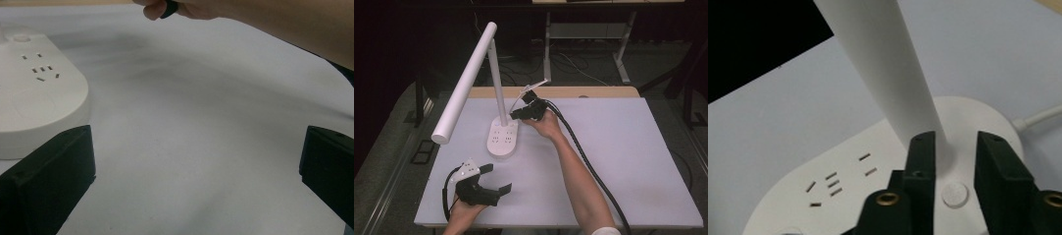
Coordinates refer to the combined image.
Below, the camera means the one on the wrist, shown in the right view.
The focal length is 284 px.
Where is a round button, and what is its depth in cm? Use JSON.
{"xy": [954, 194], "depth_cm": 15.4}
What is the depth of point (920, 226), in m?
0.076
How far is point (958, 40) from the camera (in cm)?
27.4
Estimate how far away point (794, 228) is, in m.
0.169
